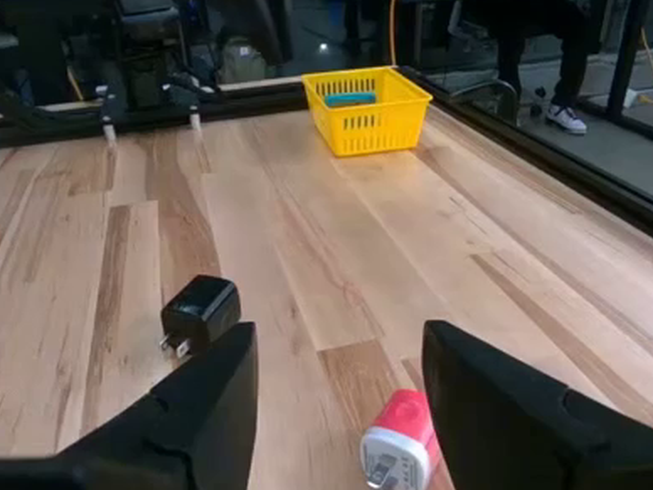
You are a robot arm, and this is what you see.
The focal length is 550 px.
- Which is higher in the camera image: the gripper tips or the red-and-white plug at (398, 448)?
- The gripper tips
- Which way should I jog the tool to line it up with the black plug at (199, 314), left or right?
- Left
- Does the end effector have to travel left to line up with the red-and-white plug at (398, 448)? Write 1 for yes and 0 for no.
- 0
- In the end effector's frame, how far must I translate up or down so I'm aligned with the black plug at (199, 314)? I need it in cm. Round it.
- Down 9 cm
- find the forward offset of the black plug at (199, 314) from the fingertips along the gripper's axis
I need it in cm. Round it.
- Around 18 cm
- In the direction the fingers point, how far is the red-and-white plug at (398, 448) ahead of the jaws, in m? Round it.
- Around 0.08 m
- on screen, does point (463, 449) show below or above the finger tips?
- Below
